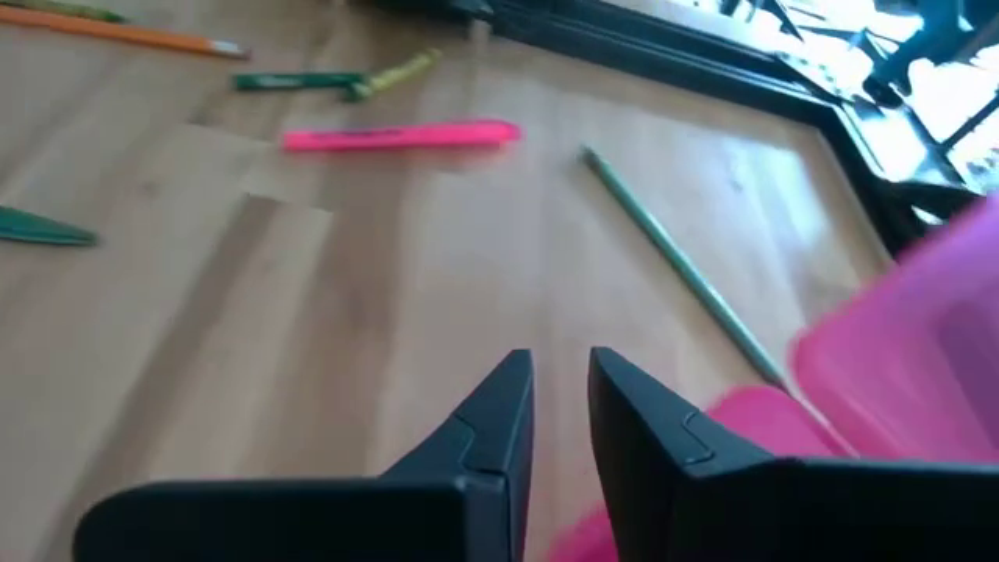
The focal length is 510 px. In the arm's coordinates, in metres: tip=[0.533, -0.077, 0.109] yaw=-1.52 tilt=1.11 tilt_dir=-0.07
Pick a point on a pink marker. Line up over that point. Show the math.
Pink marker: at (484, 131)
Where the gripper would land: (467, 518)
Offset right in the picture ~ -0.007 m, after correcting for the viewing angle (in raw pixels, the point is right of the landing spot)
Offset up in the picture ~ 0.214 m
Picture right, in the arm's axes = (cos(yaw), sin(yaw)) = (cos(-1.52), sin(-1.52)) = (0.051, -0.999)
Picture up, in the arm's axes = (-sin(yaw), cos(yaw)) = (0.999, 0.051)
Move = offset right * picture right + offset up * picture up = -0.007 * (0.051, -0.999) + 0.214 * (0.999, 0.051) = (0.213, 0.018) m
Target = tip + move = (0.533, -0.077) + (0.213, 0.018) = (0.746, -0.059) m
Distance to move = sqrt(0.213**2 + 0.018**2) = 0.214 m
Already lined up (within 0.02 m)? 0.214 >= 0.02, so no
